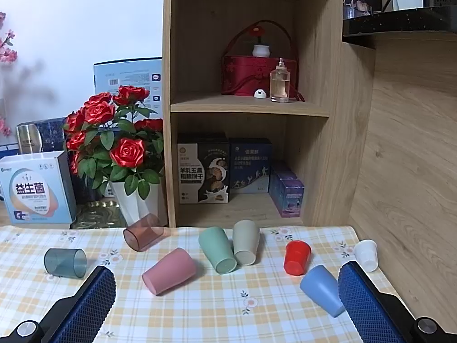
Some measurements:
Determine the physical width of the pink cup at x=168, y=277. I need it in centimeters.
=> Somewhere near 6.7 centimeters.
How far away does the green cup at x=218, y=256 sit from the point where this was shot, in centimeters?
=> 62.5 centimeters or so.
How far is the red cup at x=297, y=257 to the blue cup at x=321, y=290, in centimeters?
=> The distance is about 12.0 centimeters.
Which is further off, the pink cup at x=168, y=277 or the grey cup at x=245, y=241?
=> The grey cup is the more distant one.
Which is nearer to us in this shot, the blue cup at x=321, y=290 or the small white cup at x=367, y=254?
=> Pretty sure it's the blue cup.
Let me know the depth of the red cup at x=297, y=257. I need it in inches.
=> Looks like 24.7 inches.
